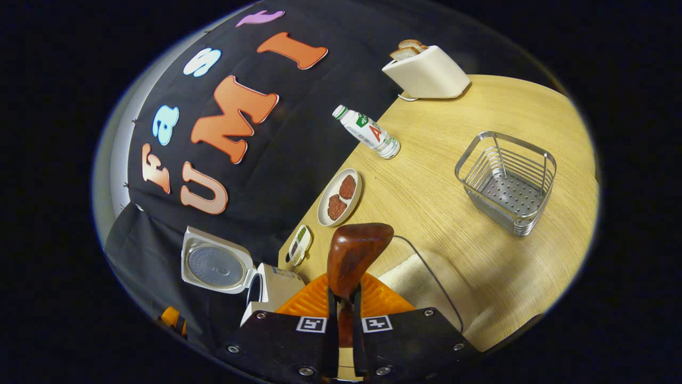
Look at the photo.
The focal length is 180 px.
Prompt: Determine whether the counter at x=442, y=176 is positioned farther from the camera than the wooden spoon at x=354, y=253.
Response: yes

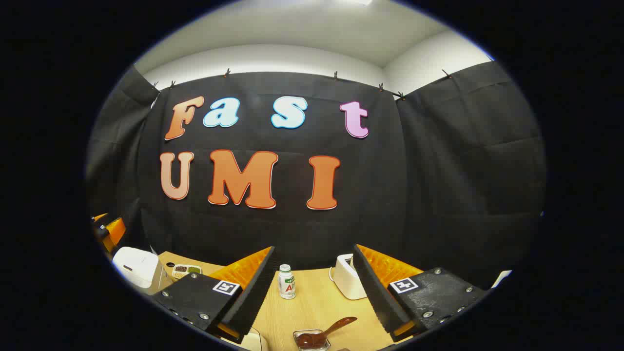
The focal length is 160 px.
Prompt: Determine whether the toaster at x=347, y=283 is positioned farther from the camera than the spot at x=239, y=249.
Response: no

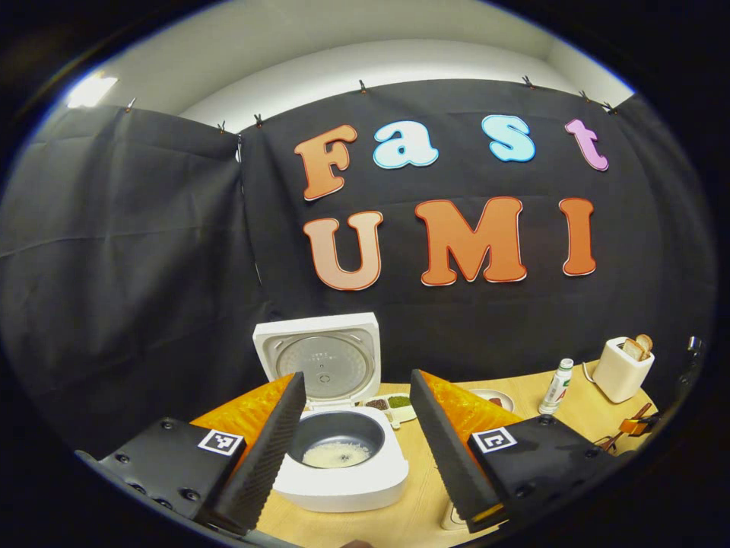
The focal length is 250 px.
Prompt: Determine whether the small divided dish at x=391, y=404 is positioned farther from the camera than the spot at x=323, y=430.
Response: yes

